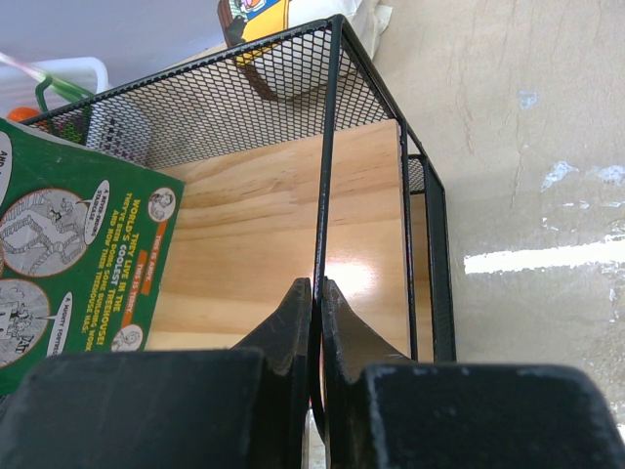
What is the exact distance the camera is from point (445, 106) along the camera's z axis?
14.28 inches

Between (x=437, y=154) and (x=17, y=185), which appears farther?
(x=437, y=154)

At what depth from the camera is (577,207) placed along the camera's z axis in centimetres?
30.8

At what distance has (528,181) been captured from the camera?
0.325m

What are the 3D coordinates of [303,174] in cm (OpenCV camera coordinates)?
(-1.0, -3.8, 22.4)

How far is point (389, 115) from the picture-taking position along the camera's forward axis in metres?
0.202

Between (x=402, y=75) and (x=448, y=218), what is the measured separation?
0.506ft

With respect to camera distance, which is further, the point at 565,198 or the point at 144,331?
the point at 565,198

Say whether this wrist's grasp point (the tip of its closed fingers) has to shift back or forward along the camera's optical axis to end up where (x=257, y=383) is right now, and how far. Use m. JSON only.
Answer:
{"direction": "back", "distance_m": 0.115}

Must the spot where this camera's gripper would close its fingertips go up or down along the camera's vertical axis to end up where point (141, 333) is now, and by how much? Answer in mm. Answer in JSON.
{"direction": "down", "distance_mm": 44}

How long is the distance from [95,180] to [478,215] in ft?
0.961

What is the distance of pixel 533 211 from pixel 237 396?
0.346 metres

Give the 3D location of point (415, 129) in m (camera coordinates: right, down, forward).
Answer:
(0.092, -0.108, 0.372)

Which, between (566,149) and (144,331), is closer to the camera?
(144,331)

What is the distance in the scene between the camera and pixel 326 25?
0.453ft

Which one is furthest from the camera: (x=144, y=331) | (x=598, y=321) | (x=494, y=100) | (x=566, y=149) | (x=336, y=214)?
(x=494, y=100)

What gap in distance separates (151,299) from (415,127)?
0.279 m

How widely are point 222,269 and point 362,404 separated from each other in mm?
217

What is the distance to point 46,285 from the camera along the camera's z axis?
19.1 centimetres

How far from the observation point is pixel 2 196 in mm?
161

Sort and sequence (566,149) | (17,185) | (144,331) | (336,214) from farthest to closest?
(566,149)
(144,331)
(336,214)
(17,185)

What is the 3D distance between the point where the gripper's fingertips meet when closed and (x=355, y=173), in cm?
8.3

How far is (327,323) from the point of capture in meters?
0.096

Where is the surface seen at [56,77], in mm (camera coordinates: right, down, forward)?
(-322, -198, 461)

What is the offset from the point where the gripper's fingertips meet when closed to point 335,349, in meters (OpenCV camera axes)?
(0.005, 0.005, -0.070)

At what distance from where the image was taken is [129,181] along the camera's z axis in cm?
21.5

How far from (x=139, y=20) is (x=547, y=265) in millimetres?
515
